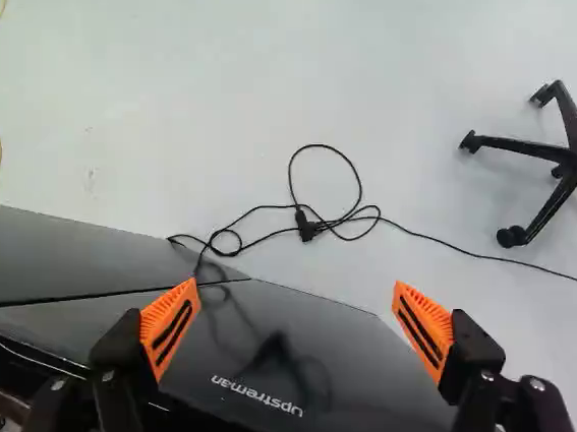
When you look at this picture and think about how far things are from the camera, which would you say is nearer, point (422,144) or point (70,109)?
A. point (422,144) B. point (70,109)
Answer:
A.
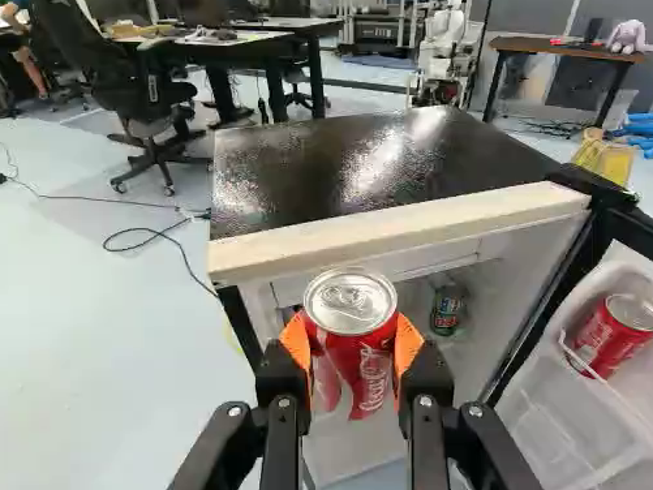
When you look at this picture and think about how far things are from the camera, which would you say is nearer, the red drink can @ (355,331) or point (260,308)?
A. point (260,308) B. the red drink can @ (355,331)
Answer:
B.
